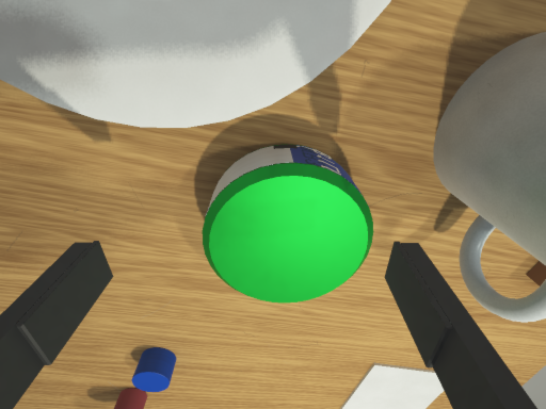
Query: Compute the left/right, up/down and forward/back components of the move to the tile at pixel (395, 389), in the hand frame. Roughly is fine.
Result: right 13 cm; down 22 cm; forward 7 cm
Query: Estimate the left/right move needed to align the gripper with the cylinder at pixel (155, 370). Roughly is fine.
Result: left 8 cm
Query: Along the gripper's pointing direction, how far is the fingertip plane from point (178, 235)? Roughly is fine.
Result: about 7 cm
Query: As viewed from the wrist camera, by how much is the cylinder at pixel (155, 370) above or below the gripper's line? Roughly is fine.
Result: down 15 cm
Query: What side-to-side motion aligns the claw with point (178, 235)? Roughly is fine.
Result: left 5 cm
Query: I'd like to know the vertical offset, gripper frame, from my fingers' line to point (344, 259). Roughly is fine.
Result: down 3 cm
